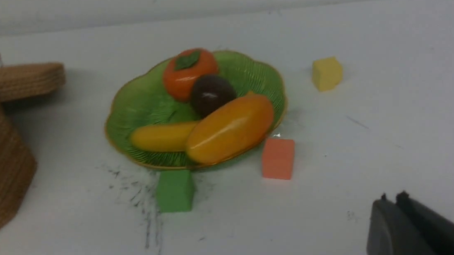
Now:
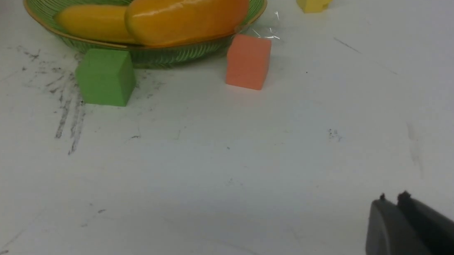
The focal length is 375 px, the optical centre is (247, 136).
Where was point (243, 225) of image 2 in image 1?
out of view
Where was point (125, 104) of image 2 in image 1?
[190, 209]
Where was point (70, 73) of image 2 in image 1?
[146, 186]
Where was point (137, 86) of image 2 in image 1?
[196, 190]
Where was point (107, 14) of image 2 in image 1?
[166, 134]
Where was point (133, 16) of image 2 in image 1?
[191, 148]
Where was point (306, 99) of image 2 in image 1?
[327, 185]
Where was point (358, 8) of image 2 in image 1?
[365, 78]
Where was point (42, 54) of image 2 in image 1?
[122, 170]
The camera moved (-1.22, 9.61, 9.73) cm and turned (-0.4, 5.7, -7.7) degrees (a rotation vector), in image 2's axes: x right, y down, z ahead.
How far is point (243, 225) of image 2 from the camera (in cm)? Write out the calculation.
Match in image 1: out of view, so can't triangulate
Depth ≈ 24.5 cm
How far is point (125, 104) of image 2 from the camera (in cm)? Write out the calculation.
Match in image 1: (190, 209)
Lens distortion: small
Corrected for the turn = (190, 209) rotated by (0.4, -5.7, 7.7) degrees = (142, 197)
Disparity in y = 197 − 104 = 93 px
Pixels from centre = 197 − 136 = 61 px
Depth = (focal length × move down − pixels from centre × move ahead) ÷ disparity = (375 × 9.61 − 61 × 9.73) ÷ 93 = (3603.75 − 593.53) ÷ 93 = 3010.22 ÷ 93 = 32.4 cm
